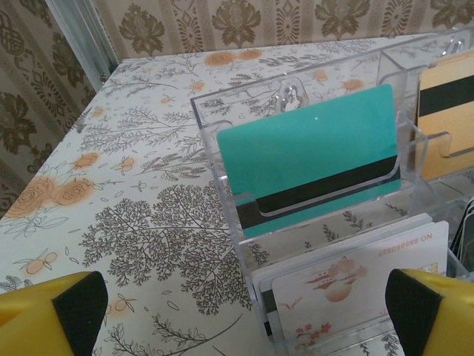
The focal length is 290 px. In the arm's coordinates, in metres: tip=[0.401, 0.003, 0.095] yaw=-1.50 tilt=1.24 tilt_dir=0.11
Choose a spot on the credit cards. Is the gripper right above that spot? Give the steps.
Credit cards: at (312, 148)
Going straight down, the gripper lands at: (258, 333)
Error right in the image ≈ 0.032 m
Error up in the image ≈ 0.058 m
Image right, in the arm's axes = (cos(yaw), sin(yaw)) = (cos(-1.50), sin(-1.50)) = (0.071, -0.997)
Image up, in the arm's axes = (-sin(yaw), cos(yaw)) = (0.997, 0.071)
Move = error right · image right + error up · image up = 0.032 · (0.071, -0.997) + 0.058 · (0.997, 0.071) = (0.060, -0.028) m
New position = tip + move = (0.401, 0.003) + (0.060, -0.028) = (0.461, -0.025) m
Length of the move = √(0.060² + (-0.028)²) = 0.066 m
Lined up (within 0.02 m)? 0.066 ≥ 0.02, so no
